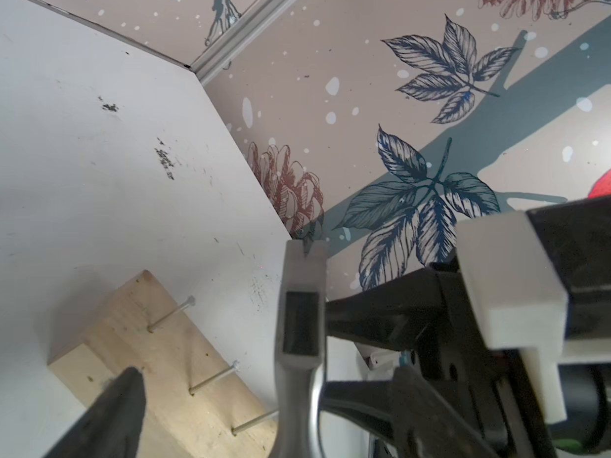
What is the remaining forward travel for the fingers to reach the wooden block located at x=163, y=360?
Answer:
Still 10 centimetres.
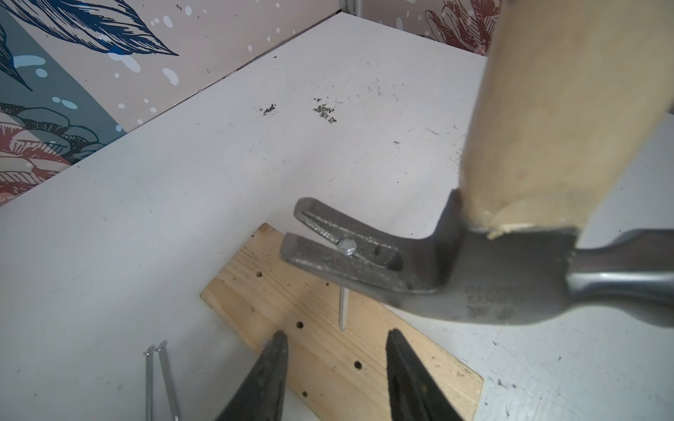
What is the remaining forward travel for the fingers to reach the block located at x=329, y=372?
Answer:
Still 3 centimetres.
